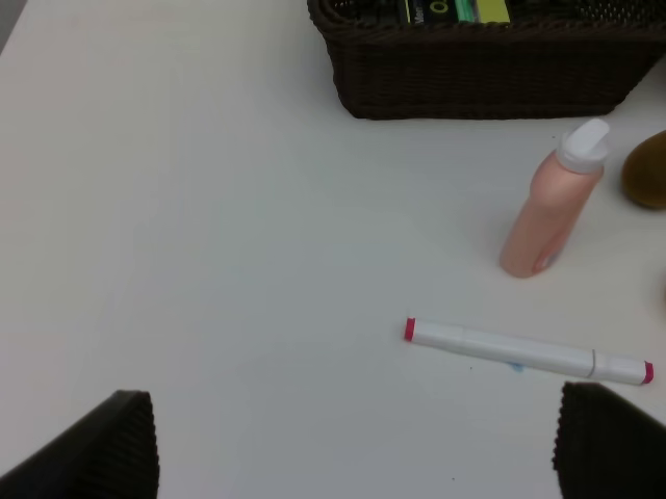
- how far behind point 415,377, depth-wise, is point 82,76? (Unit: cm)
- 18.4 centimetres.
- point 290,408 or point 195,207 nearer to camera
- Point 290,408.
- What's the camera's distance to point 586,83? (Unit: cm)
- 53.4 centimetres.
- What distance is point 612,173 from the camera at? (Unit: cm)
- 53.3 centimetres.
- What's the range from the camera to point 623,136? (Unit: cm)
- 55.8 centimetres.
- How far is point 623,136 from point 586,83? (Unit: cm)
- 6.3 centimetres.
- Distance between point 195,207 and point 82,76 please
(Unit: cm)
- 20.3 centimetres.
